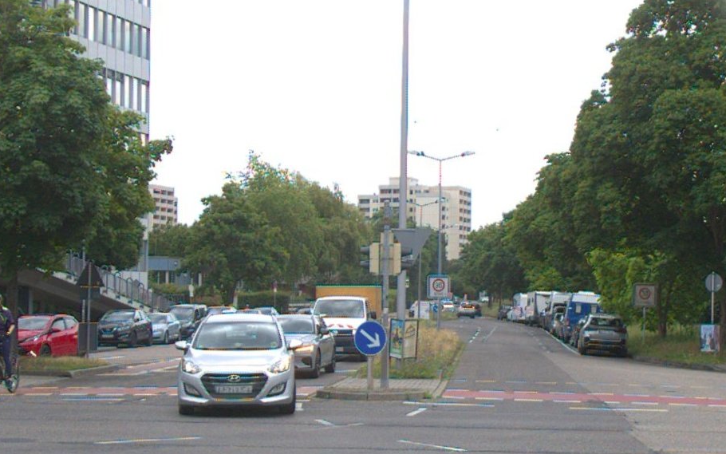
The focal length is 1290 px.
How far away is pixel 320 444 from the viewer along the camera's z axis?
14.4 metres

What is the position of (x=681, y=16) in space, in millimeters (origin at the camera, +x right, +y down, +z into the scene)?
(11151, -7008, 44990)

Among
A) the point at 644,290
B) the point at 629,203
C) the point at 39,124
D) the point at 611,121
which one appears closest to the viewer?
the point at 39,124

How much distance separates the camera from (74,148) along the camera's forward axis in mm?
30533

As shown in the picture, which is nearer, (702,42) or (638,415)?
(638,415)

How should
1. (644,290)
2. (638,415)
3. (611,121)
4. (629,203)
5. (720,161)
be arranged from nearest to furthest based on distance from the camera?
(638,415)
(720,161)
(611,121)
(629,203)
(644,290)

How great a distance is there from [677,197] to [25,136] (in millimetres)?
23375

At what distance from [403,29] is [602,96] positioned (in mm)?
18500

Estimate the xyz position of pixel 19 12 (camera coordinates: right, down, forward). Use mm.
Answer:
(-8329, -4947, 31926)

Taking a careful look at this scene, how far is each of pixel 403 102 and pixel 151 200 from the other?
24.3ft

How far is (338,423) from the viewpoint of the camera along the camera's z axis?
1759cm

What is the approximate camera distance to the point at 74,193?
30.4m

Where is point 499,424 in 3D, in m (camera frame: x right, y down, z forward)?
(1.86, 2.56, 17.36)

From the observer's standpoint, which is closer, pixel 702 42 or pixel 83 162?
pixel 83 162

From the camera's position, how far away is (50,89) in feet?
98.0

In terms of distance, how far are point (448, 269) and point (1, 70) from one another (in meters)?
28.0

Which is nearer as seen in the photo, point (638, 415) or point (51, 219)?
point (638, 415)

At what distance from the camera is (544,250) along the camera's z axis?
7890 cm

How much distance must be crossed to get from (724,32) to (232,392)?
99.7ft

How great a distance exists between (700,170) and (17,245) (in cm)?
2256

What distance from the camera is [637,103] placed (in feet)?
145

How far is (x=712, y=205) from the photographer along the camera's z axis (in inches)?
1662

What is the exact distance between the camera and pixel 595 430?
16.5m
